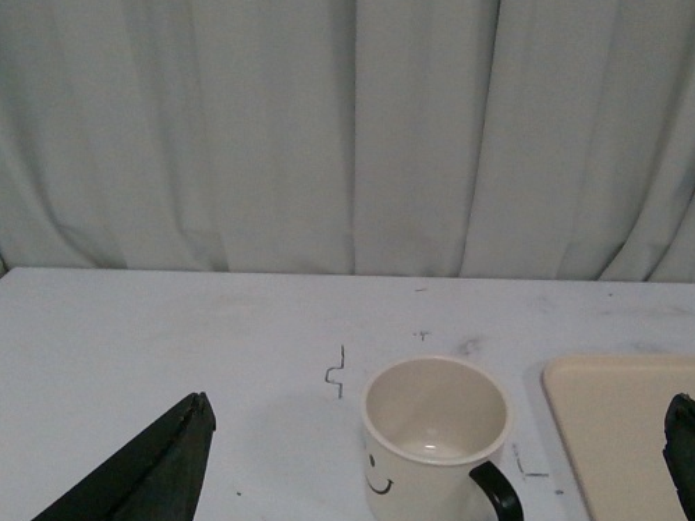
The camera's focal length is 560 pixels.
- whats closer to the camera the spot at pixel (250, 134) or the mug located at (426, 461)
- The mug located at (426, 461).
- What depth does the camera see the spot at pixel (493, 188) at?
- 54.0 centimeters, roughly.
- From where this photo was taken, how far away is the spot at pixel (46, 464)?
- It's roughly 40.7 centimeters from the lens.
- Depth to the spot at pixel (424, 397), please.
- Roughly 38.7 centimeters.
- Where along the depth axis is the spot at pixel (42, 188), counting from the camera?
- Around 58.7 centimeters.
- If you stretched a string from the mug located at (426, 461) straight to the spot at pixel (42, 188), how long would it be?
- I'd say 49.5 centimeters.
